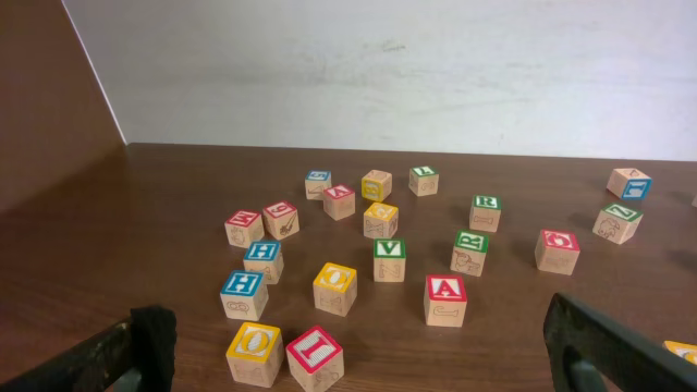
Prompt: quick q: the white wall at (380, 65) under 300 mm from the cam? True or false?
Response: false

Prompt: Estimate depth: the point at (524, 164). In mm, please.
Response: about 566 mm

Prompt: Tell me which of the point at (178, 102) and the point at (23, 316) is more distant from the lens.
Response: the point at (178, 102)

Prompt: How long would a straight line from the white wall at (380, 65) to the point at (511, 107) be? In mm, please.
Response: about 218 mm

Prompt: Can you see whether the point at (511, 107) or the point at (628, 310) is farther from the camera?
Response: the point at (511, 107)

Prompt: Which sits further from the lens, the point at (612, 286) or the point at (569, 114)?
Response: the point at (569, 114)

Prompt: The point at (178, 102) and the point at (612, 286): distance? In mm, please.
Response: about 702 mm

